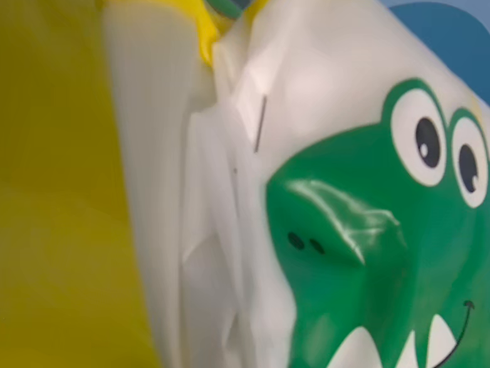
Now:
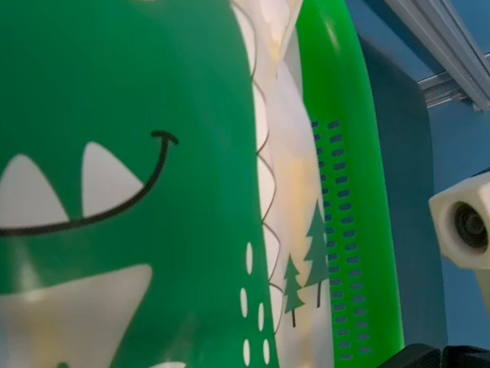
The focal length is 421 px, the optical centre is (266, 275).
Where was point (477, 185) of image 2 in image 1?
moved
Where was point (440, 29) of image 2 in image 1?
hidden
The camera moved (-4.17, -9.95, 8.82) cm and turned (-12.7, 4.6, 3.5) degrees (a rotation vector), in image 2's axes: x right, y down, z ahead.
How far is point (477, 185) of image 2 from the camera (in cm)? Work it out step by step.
Match in image 1: it moved, so can't triangulate
Depth: about 15.6 cm
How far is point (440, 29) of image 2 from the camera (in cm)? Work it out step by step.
Match in image 1: hidden, so can't triangulate
Depth: about 41.4 cm
